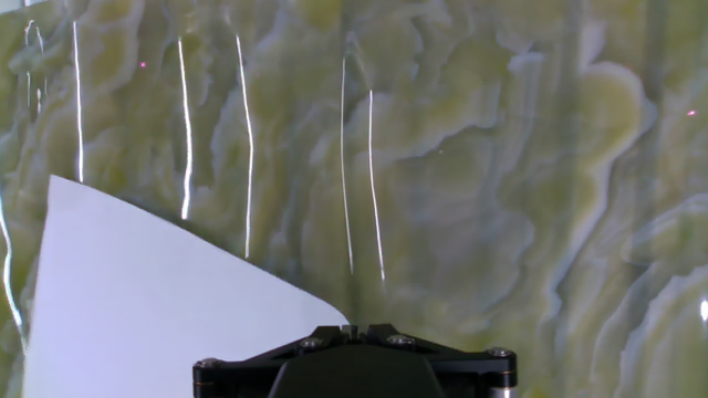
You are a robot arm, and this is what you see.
Camera distance of the paper at (x=145, y=299)? Tell me briefly.
It's about 35.3 centimetres away.
For this image, determine the depth of the point at (x=611, y=70). Tell me briefly.
The camera is 25.5 centimetres from the point at (x=611, y=70).
Quick one: the point at (x=653, y=366) or the point at (x=22, y=297), which is farther out from the camera? Tell me briefly.
It would be the point at (x=22, y=297).
Tell me how far it is between the point at (x=462, y=70) and the paper at (x=145, y=299). Tell me briefly.
26.2 centimetres
distance from camera to the point at (x=285, y=236)? Tell me briefly.
Roughly 31.5 centimetres from the viewpoint.
Could you estimate how far the point at (x=505, y=212) is from the camera? Tell me briefly.
Its depth is about 27.8 centimetres.
Estimate depth: the point at (x=339, y=84). Tell me briefly.
I'd say 29.2 centimetres.
Please verify whether the lens is less than 56 centimetres from the point at (x=462, y=70). (yes/no)
Yes.
